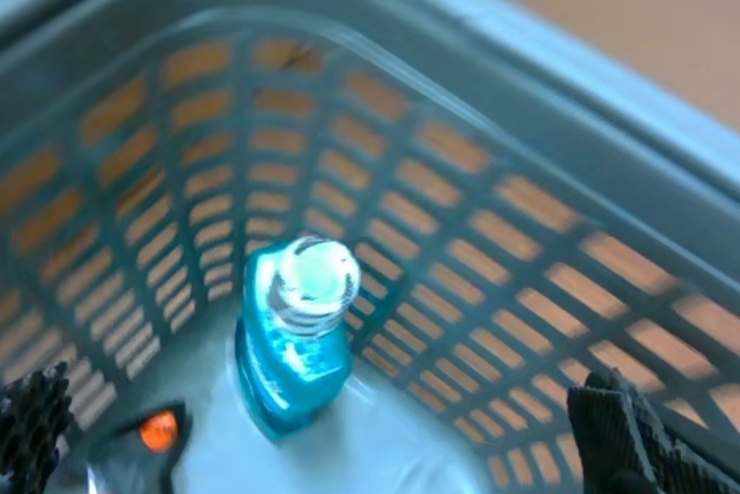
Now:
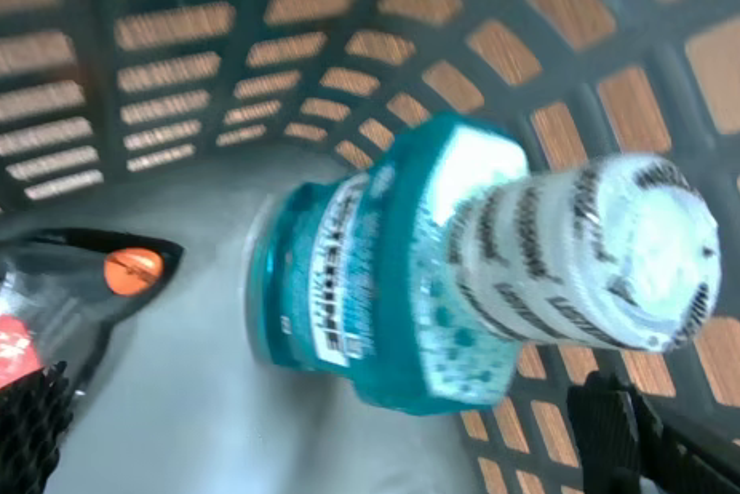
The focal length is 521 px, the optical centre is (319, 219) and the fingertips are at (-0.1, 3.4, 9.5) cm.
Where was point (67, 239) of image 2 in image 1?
[112, 434]
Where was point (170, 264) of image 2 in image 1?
[179, 413]
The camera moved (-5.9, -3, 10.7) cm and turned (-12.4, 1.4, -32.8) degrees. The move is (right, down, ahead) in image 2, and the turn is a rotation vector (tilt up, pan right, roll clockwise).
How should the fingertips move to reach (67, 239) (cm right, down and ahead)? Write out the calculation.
Same point in image 1: (112, 434)
Lens distortion: small
Corrected for the turn = (112, 434) rotated by (12.4, -1.4, 32.8) degrees = (55, 176)
Shift in y = 176 - 239 = -63 px
Pixels from centre = 176 - 219 = -43 px
Depth = (focal length * move down - pixels from centre * move ahead) / shift = (521 * (-3) - (-43) * 10.7) / (-63) = (-1563 - (-460.1)) / (-63) = -1102.9 / (-63) = 17.5 cm
Right of the camera = (x - centre x) * depth / focal length = (67 - 319) * 17.5 / 521 = -8.5 cm
Down from the camera = (y - centre y) * depth / focal length = (239 - 219) * 17.5 / 521 = 0.7 cm
From the fingertips = (right, down, depth) - fingertips = (-8.5, 0.7, 17.5) - (-0.1, 3.4, 9.5) = (-8.4, -2.7, 8.0) cm
If I closed now, would that point be between the fingertips? no
